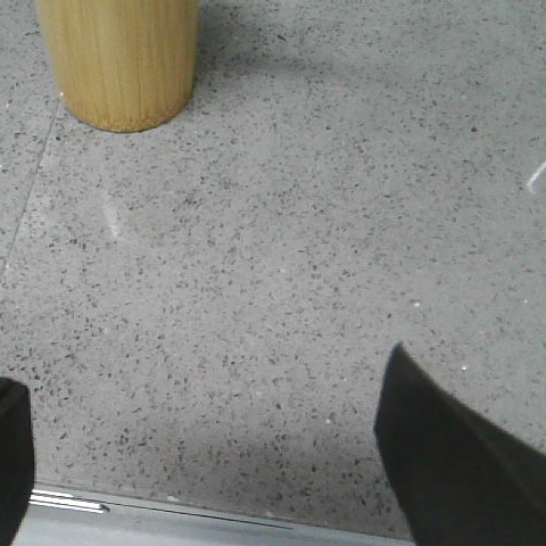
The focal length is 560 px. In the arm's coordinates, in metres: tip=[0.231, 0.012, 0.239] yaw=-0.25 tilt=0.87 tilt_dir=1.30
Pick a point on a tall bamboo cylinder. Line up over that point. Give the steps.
Tall bamboo cylinder: pixel (122, 54)
Going straight down, the gripper lands at: (201, 493)
Gap right in the image ≈ -0.033 m
Gap up in the image ≈ 0.185 m
Image right, in the arm's axes = (cos(yaw), sin(yaw)) = (cos(-0.25), sin(-0.25)) = (0.969, -0.247)
Image up, in the arm's axes = (-sin(yaw), cos(yaw)) = (0.247, 0.969)
Move = gap right * image right + gap up * image up = -0.033 * (0.969, -0.247) + 0.185 * (0.247, 0.969) = (0.014, 0.187) m
New position = tip + move = (0.231, 0.012) + (0.014, 0.187) = (0.245, 0.199) m
Distance to move = sqrt(0.014^2 + 0.187^2) = 0.188 m
Lined up before the move (within 0.02 m)? 0.188 >= 0.02, so no
